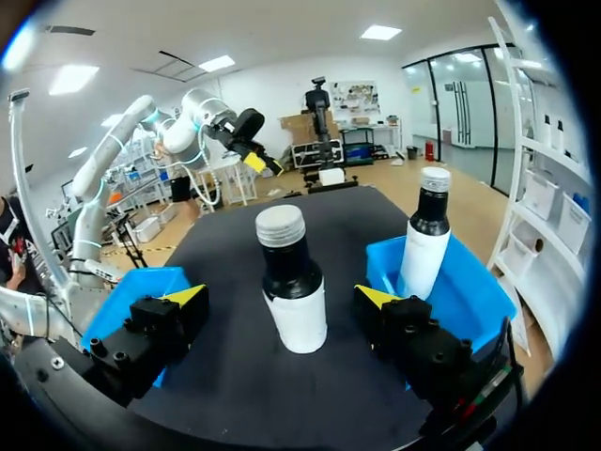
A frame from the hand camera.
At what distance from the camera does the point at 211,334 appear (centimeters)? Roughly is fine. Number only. 27
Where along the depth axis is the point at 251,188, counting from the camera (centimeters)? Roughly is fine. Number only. 309
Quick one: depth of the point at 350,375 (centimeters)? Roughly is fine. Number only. 18
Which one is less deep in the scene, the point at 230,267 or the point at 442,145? point at 230,267
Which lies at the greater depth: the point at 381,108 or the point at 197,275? point at 381,108
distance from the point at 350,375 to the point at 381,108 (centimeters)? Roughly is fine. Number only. 497
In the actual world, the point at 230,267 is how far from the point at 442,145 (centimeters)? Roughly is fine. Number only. 451
